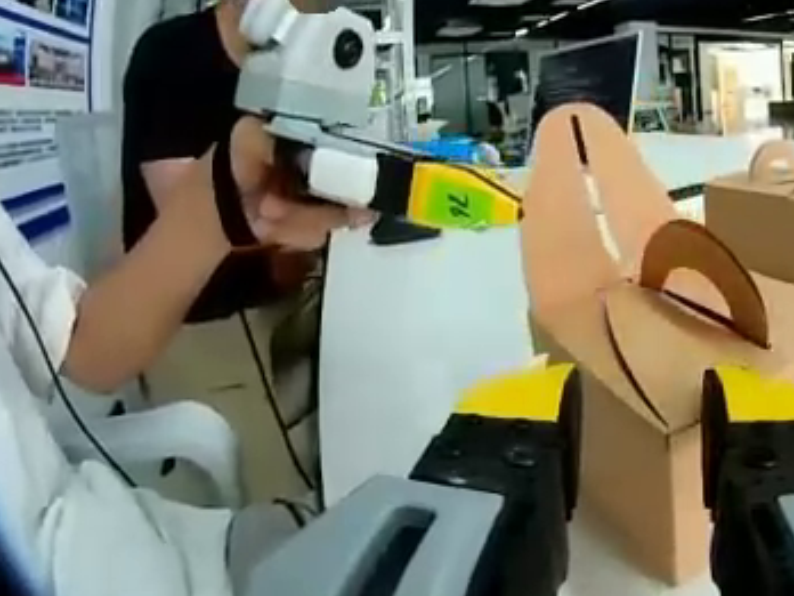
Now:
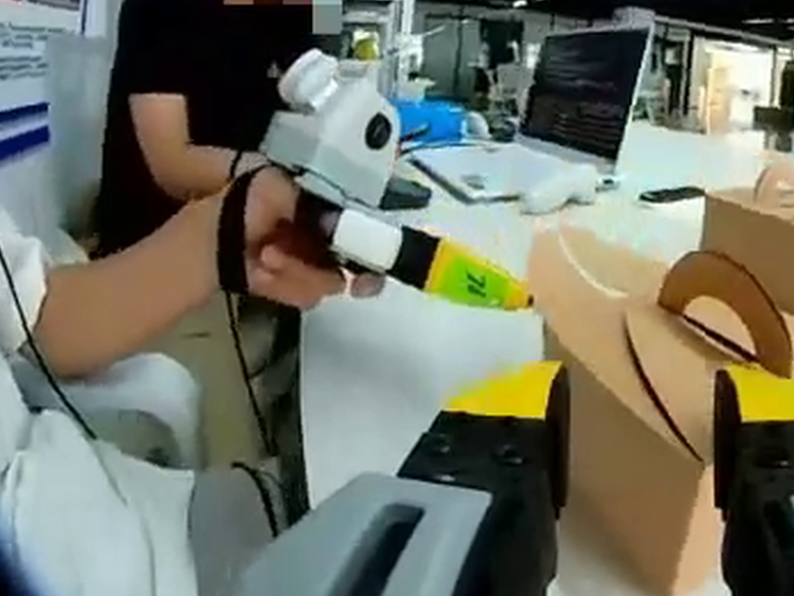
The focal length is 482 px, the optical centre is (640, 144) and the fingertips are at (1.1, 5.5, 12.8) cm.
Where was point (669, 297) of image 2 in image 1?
[648, 274]
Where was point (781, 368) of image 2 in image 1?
[757, 337]
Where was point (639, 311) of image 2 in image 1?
[620, 294]
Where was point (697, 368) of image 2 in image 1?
[678, 345]
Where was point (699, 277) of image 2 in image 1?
[675, 250]
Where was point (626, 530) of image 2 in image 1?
[626, 512]
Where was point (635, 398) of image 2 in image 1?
[620, 385]
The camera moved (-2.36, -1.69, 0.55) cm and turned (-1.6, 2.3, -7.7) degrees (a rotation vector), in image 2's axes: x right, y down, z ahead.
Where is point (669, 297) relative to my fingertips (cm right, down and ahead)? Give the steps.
Match in image 1: (648, 274)
Lens distortion: small
With the camera's turn undone = (648, 274) rotated by (1.6, -2.3, 7.7) degrees = (612, 258)
Disparity in x = 612 - 669 = -57 px
Pixels from centre = 612 - 640 = -28 px
Depth = (focal length * move right - pixels from centre * move ahead) / disparity = (482 * (-2.36) - (-28) * 0.55) / (-57) = (-1137.52 - (-15.4)) / (-57) = -1122.12 / (-57) = 19.7 cm
Right of the camera: about 1.2 cm
Down from the camera: about 6.5 cm
Offset = (right, down, depth) - fingertips = (1.2, 6.5, 19.7) - (1.1, 5.5, 12.8) = (0.1, 1.0, 6.9) cm
Between the fingers? no
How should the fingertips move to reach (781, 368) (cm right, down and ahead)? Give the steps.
Match in image 1: (757, 337)
Lens distortion: too large to triangulate
Estimated depth: about 14.7 cm
Right of the camera: about 4.8 cm
Down from the camera: about 7.7 cm
Offset = (right, down, depth) - fingertips = (4.8, 7.7, 14.7) - (1.1, 5.5, 12.8) = (3.7, 2.2, 1.9) cm
Between the fingers? no
